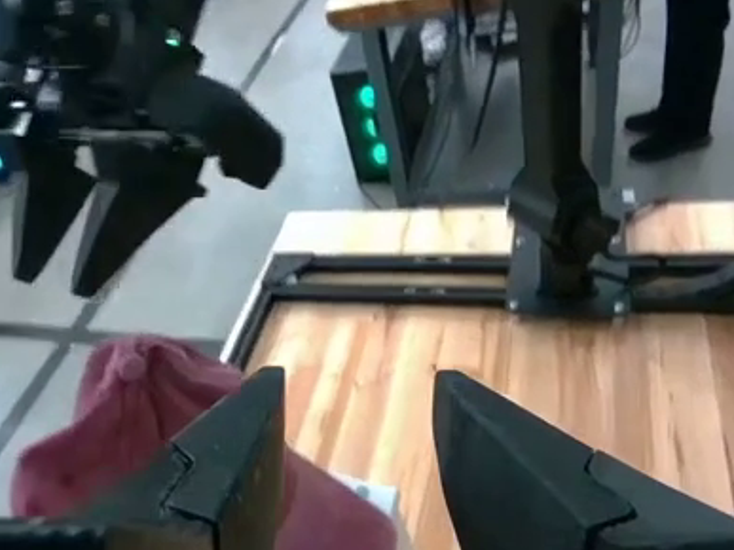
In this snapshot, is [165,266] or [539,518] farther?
[165,266]

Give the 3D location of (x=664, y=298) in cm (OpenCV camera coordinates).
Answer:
(31.4, 2.6, 68.4)

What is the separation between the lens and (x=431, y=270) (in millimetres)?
799

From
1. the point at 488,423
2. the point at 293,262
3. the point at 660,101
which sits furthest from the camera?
the point at 660,101

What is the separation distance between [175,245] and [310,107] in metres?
1.031

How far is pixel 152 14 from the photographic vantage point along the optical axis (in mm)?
299

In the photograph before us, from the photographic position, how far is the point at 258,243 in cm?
233.1

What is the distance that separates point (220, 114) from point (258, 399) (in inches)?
7.80

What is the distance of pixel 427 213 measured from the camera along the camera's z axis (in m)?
0.889

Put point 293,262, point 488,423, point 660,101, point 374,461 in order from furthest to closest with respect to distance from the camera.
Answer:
point 660,101, point 293,262, point 374,461, point 488,423

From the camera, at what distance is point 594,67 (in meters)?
1.647

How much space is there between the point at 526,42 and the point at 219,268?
1884mm

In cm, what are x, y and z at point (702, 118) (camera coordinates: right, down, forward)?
(108.0, -50.5, 212.0)

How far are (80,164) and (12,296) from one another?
8.082 ft

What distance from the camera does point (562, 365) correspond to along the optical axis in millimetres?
670

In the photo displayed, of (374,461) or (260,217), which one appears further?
(260,217)

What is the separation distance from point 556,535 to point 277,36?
13.112 ft

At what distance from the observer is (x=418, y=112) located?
2.196m

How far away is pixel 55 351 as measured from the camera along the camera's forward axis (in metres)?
2.108

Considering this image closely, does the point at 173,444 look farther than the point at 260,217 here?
No

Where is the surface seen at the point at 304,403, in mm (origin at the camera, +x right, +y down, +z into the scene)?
(-73, 147, 694)

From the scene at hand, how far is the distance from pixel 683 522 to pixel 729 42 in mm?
3089

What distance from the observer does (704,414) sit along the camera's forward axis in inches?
23.71
